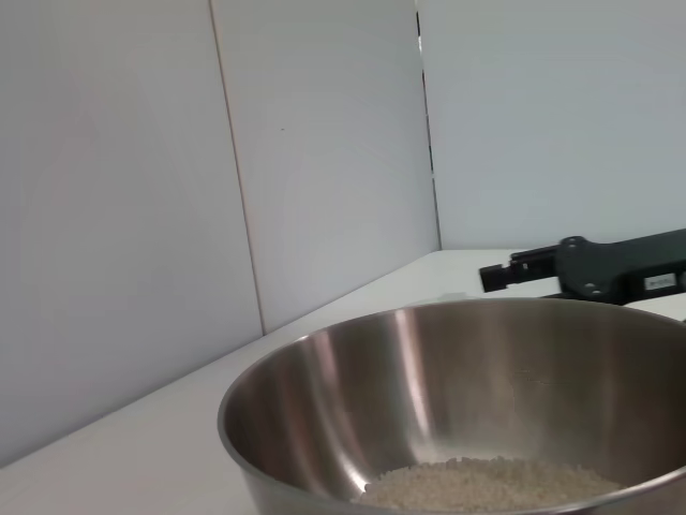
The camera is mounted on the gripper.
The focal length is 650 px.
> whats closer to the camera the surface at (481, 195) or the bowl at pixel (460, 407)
The bowl at pixel (460, 407).
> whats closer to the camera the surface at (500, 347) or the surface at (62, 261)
The surface at (500, 347).
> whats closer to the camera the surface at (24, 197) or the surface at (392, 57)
The surface at (24, 197).
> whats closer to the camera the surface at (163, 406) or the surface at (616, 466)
The surface at (616, 466).
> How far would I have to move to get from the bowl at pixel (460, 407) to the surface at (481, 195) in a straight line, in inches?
About 22.8 inches.
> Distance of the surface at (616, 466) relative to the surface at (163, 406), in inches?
About 13.9 inches.
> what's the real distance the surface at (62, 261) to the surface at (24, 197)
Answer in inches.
About 2.2 inches.
